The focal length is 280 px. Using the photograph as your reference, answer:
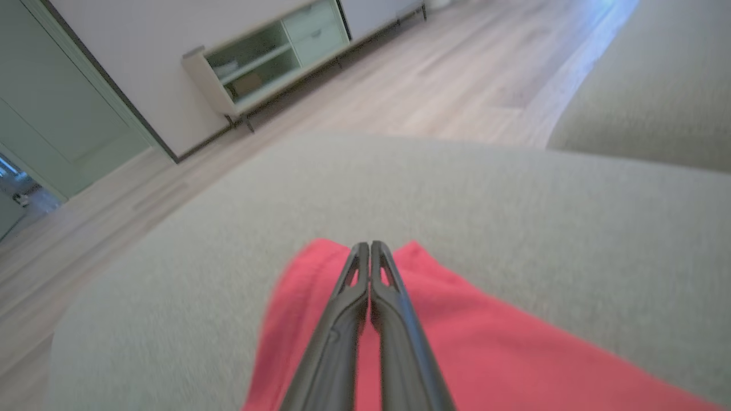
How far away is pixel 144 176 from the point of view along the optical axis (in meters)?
1.95

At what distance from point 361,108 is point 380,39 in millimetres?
1468

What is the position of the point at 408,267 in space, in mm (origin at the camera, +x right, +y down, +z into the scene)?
(24, 22, 156)

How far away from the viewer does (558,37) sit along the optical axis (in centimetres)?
131.0

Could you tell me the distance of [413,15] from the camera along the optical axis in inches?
104.38

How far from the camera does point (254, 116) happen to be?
6.745 ft

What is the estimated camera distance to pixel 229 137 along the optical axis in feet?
6.23

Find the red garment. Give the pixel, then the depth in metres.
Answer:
[486,353], 0.104 metres

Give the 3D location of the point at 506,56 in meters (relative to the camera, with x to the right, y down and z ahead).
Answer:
(0.685, -0.839, 1.348)

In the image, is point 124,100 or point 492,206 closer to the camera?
point 492,206

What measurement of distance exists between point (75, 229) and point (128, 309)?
83.79 inches

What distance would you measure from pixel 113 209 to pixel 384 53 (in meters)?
2.13

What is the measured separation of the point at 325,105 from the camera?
5.606ft

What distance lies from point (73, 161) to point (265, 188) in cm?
290.7

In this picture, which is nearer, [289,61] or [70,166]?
[289,61]

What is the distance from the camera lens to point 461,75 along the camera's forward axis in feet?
4.47

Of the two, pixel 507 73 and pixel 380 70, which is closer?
pixel 507 73

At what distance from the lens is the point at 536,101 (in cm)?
98.1
